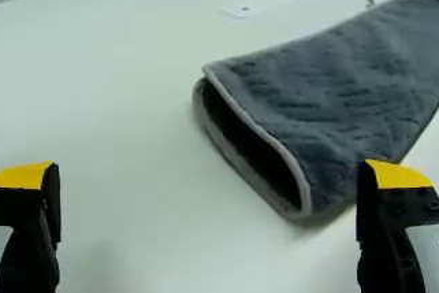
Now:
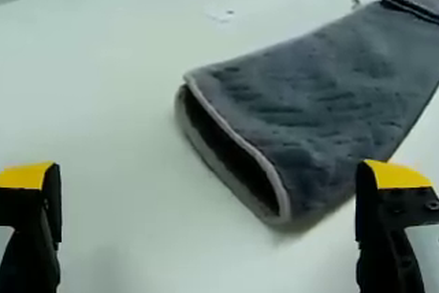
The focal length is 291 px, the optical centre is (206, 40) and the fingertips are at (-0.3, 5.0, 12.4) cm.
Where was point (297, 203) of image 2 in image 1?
[318, 197]
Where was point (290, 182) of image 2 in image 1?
[312, 176]
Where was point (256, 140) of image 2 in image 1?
[278, 133]
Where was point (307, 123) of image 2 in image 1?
[324, 119]
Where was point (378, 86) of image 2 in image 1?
[393, 84]
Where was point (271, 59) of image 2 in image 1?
[288, 55]
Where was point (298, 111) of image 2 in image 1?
[316, 107]
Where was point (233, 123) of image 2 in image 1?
[254, 116]
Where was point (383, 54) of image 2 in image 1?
[398, 52]
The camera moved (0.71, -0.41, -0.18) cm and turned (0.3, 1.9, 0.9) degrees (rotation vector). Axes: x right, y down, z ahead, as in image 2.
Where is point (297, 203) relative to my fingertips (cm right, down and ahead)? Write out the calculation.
Match in image 1: (318, 197)
Lens distortion: too large to triangulate
Depth ≈ 13.3 cm
Right of the camera ≈ 4.9 cm
Down from the camera ≈ 8.8 cm
From the fingertips = (right, down, depth) - fingertips = (4.9, 8.8, 13.3) - (-0.3, 5.0, 12.4) = (5.2, 3.8, 0.9) cm
Between the fingers? no
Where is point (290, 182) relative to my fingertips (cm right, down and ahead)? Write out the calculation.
Match in image 1: (312, 176)
Lens distortion: too large to triangulate
Depth ≈ 13.9 cm
Right of the camera ≈ 4.6 cm
Down from the camera ≈ 7.7 cm
From the fingertips = (right, down, depth) - fingertips = (4.6, 7.7, 13.9) - (-0.3, 5.0, 12.4) = (4.9, 2.7, 1.5) cm
Between the fingers? no
